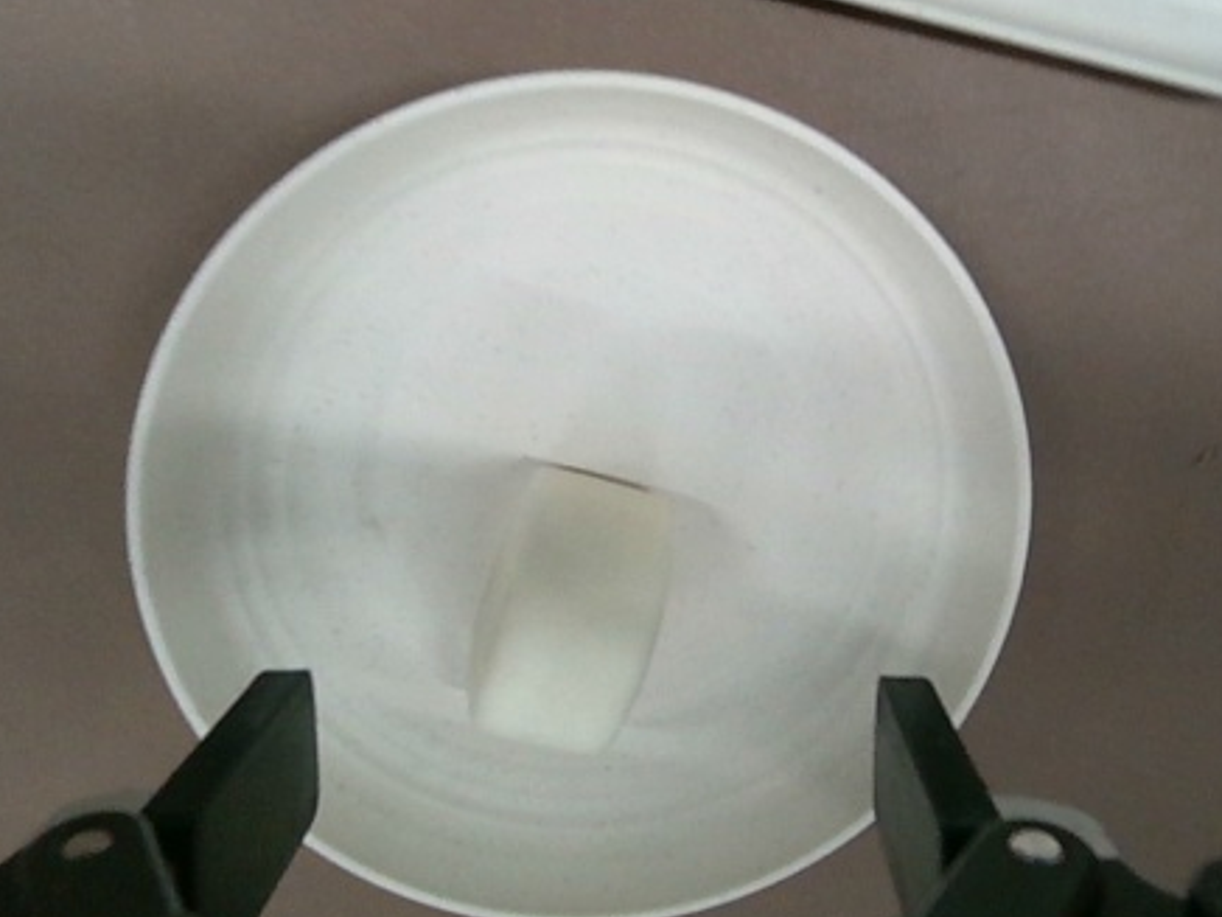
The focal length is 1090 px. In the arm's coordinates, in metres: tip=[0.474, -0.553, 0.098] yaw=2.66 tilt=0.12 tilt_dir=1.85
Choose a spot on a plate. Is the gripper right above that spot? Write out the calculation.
Plate: pixel (578, 242)
Where the gripper would land: (585, 581)
Error right in the picture ≈ 0.001 m
Error up in the picture ≈ 0.068 m
Picture right, in the arm's axes = (cos(yaw), sin(yaw)) = (cos(2.66), sin(2.66)) = (-0.886, 0.463)
Picture up, in the arm's axes = (-sin(yaw), cos(yaw)) = (-0.463, -0.886)
Move = error right · picture right + error up · picture up = 0.001 · (-0.886, 0.463) + 0.068 · (-0.463, -0.886) = (-0.032, -0.060) m
New position = tip + move = (0.474, -0.553) + (-0.032, -0.060) = (0.442, -0.613) m
Length of the move = √((-0.032)² + (-0.060)²) = 0.068 m
Lined up (within 0.02 m)? 0.068 ≥ 0.02, so no
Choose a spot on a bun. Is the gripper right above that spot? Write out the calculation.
Bun: pixel (567, 607)
Where the gripper would land: (585, 581)
Error right in the picture ≈ -0.004 m
Error up in the picture ≈ -0.004 m
Picture right, in the arm's axes = (cos(yaw), sin(yaw)) = (cos(2.66), sin(2.66)) = (-0.886, 0.463)
Picture up, in the arm's axes = (-sin(yaw), cos(yaw)) = (-0.463, -0.886)
Move = error right · picture right + error up · picture up = -0.004 · (-0.886, 0.463) + (-0.004) · (-0.463, -0.886) = (0.005, 0.002) m
New position = tip + move = (0.474, -0.553) + (0.005, 0.002) = (0.479, -0.551) m
Length of the move = √(0.005² + 0.002²) = 0.005 m
Lined up (within 0.02 m)? 0.005 < 0.02, so yes
